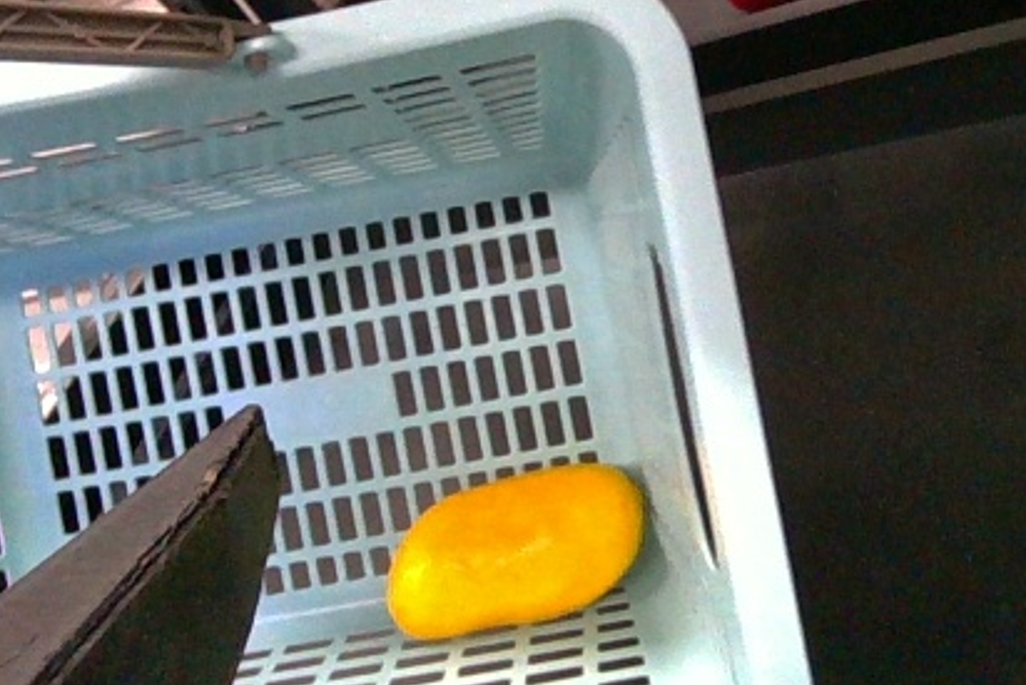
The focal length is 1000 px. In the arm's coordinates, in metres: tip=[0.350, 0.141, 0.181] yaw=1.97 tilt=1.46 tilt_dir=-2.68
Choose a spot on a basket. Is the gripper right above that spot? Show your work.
Basket: at (277, 322)
Spot straight below the gripper: below the picture
Gap right in the picture ≈ -0.266 m
Gap up in the picture ≈ 0.295 m
Picture right, in the arm's axes = (cos(yaw), sin(yaw)) = (cos(1.97), sin(1.97)) = (-0.389, 0.921)
Picture up, in the arm's axes = (-sin(yaw), cos(yaw)) = (-0.921, -0.389)
Move = gap right * picture right + gap up * picture up = -0.266 * (-0.389, 0.921) + 0.295 * (-0.921, -0.389) = (-0.168, -0.360) m
New position = tip + move = (0.350, 0.141) + (-0.168, -0.360) = (0.182, -0.219) m
Length of the move = sqrt((-0.168)^2 + (-0.360)^2) = 0.397 m
Lined up (within 0.02 m)? 0.397 >= 0.02, so no
